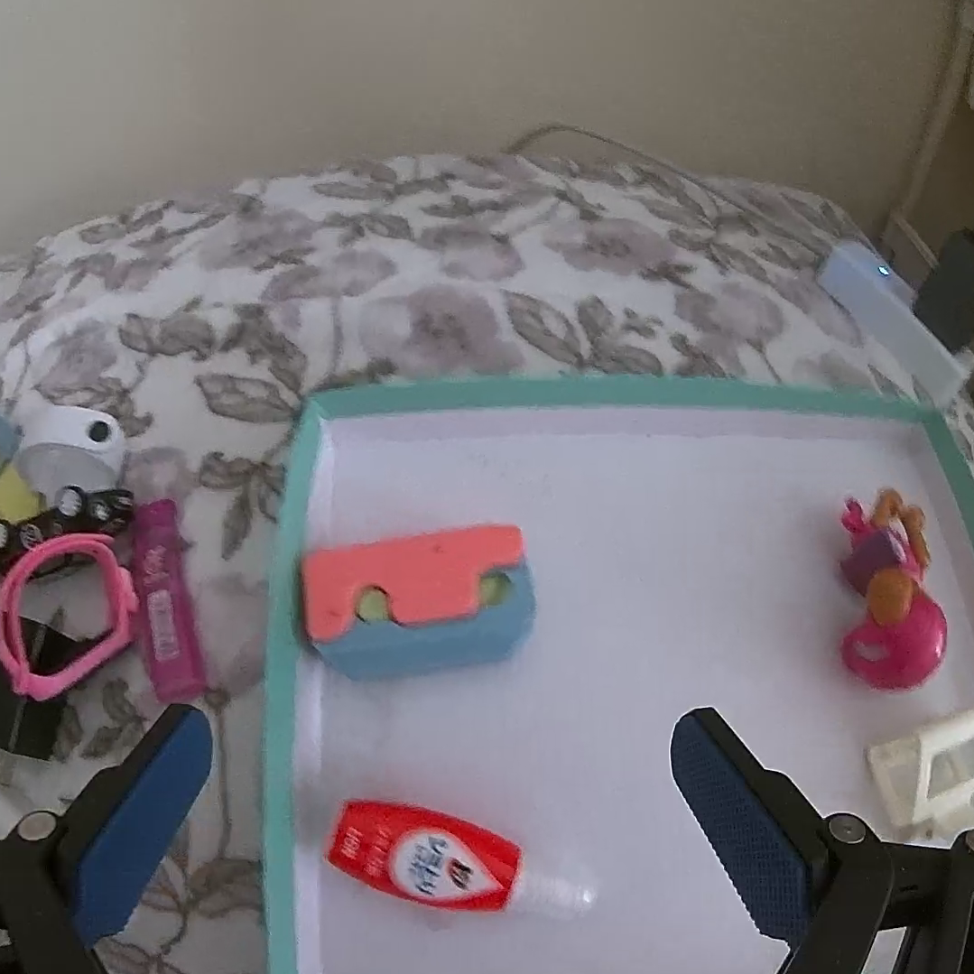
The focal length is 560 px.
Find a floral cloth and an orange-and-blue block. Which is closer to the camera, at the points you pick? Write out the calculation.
Floral cloth: pixel (193, 319), depth ≈ 25.0 cm
Orange-and-blue block: pixel (444, 600), depth ≈ 16.4 cm
Comparison: 16.4 < 25.0
Closer: orange-and-blue block
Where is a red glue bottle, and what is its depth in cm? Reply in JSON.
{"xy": [409, 852], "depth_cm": 13.2}
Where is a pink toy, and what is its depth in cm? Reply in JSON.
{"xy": [8, 641], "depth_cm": 14.3}
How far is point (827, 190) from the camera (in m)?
0.329
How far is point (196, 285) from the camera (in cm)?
27.6
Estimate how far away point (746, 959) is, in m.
0.123
